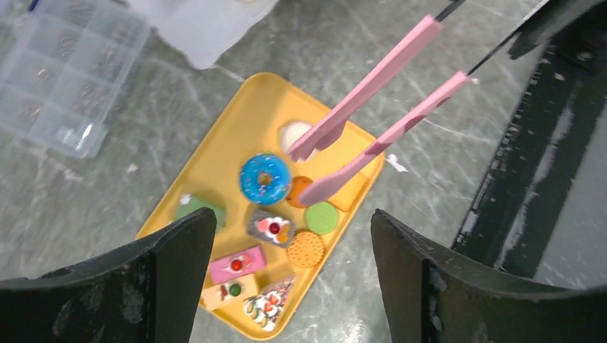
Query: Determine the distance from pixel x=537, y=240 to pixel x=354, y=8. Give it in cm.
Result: 42.4 centimetres
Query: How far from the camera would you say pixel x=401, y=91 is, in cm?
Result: 47.1 centimetres
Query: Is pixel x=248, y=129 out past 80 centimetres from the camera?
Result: no
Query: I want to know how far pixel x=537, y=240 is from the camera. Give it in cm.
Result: 44.9 centimetres
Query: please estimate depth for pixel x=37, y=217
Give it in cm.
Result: 42.1 centimetres
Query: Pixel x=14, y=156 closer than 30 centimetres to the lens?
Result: no
